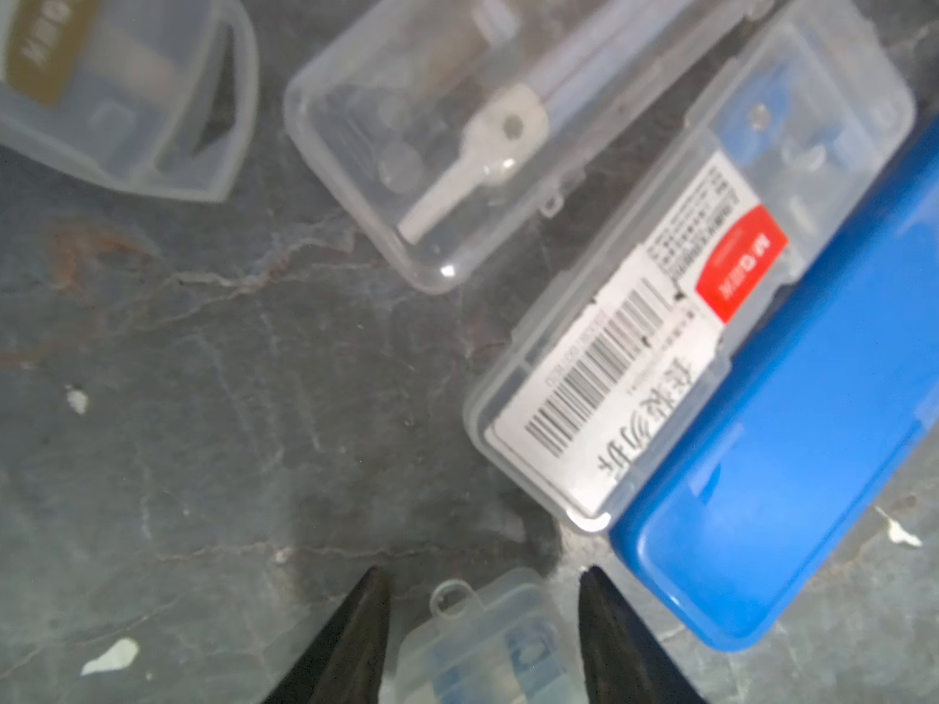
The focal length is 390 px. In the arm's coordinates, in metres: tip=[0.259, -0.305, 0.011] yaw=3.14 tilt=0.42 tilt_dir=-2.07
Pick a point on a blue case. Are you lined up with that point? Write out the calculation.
Blue case: at (933, 270)
Spot straight below the gripper: (481, 563)
Gap right in the picture ≈ 0.111 m
Gap up in the picture ≈ 0.069 m
Picture right, in the arm's axes = (cos(yaw), sin(yaw)) = (cos(3.14), sin(3.14)) = (-1.000, 0.002)
Picture up, in the arm's axes = (-sin(yaw), cos(yaw)) = (-0.002, -1.000)
Move = gap right × picture right + gap up × picture up = 0.111 × (-1.000, 0.002) + 0.069 × (-0.002, -1.000) = (-0.111, -0.069) m
Target = tip + move = (0.259, -0.305) + (-0.111, -0.069) = (0.148, -0.374) m
Length of the move = √((-0.111)² + (-0.069)²) = 0.131 m
Lined up (within 0.02 m)? 0.131 ≥ 0.02, so no
